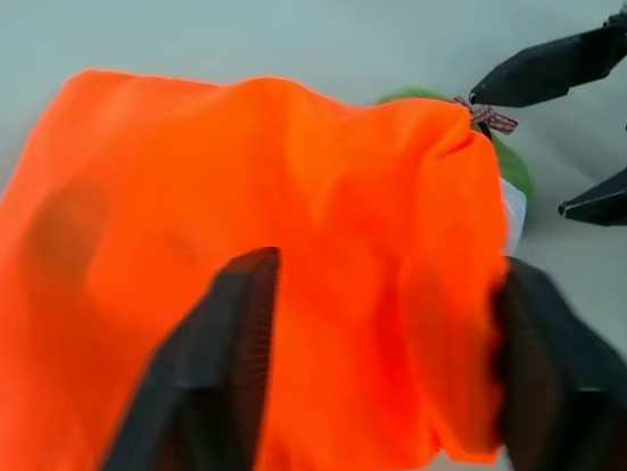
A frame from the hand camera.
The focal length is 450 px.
Input: The surface at (517, 104) is how far from the surface at (265, 381)?
A. 11.5 cm
B. 18.9 cm
Output: B
Input: Depth reading at the surface at (156, 373)?
A. 14.7 cm
B. 9.8 cm
C. 22.1 cm
D. 6.5 cm
Output: D
Input: Is the surface at (326, 131) at a shallower depth than the surface at (214, 464)?
A. Yes
B. No
Output: B
Input: What distance separates the surface at (195, 407) from the camera?
A. 3.7 cm
B. 2.2 cm
C. 6.2 cm
D. 10.4 cm
Output: C
Input: I'd like the distance from the camera to the surface at (517, 104).
A. 34.7 cm
B. 21.0 cm
Output: B
Input: Is it more than 11 cm from the camera to the surface at (234, 361)?
A. No
B. Yes
Output: A
